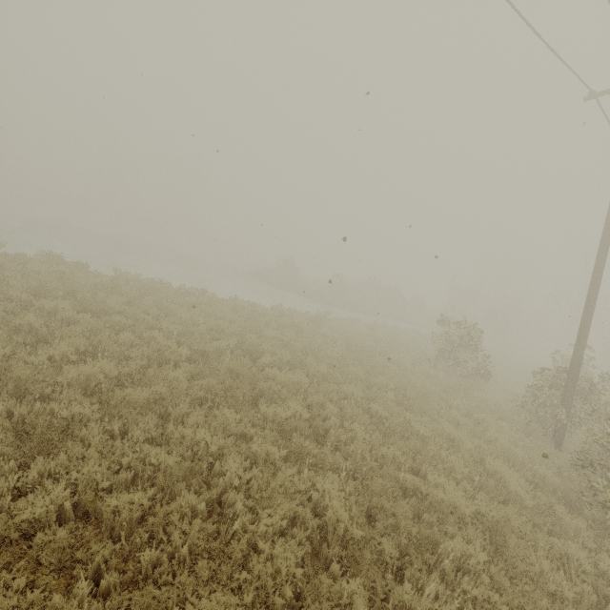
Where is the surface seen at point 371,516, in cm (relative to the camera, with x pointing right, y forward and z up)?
(111, 512, -354)

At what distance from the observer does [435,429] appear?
7.76 m

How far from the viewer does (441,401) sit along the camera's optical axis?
10164mm

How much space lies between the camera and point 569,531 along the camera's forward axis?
18.6 feet

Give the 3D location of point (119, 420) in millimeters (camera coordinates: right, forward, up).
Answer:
(-3011, 4953, -1881)

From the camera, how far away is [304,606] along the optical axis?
3.34 metres

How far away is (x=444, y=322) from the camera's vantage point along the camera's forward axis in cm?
1478

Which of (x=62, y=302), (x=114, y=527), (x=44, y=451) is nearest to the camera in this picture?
(x=114, y=527)

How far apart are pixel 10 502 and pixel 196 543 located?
2150mm

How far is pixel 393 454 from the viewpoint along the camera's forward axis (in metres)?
6.17

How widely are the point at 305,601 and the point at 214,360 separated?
19.7 feet

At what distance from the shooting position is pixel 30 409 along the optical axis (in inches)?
191

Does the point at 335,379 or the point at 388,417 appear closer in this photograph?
the point at 388,417

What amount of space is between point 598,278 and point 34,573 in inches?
548

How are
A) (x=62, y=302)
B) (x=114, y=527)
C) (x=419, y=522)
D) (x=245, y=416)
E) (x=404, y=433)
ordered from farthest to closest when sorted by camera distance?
(x=62, y=302), (x=404, y=433), (x=245, y=416), (x=419, y=522), (x=114, y=527)

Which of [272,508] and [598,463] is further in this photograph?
[598,463]

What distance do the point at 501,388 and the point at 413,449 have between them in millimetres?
9827

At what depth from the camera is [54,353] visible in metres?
6.25

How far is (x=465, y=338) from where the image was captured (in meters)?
14.6

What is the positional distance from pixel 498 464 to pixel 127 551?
23.8ft

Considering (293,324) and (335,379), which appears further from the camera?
(293,324)
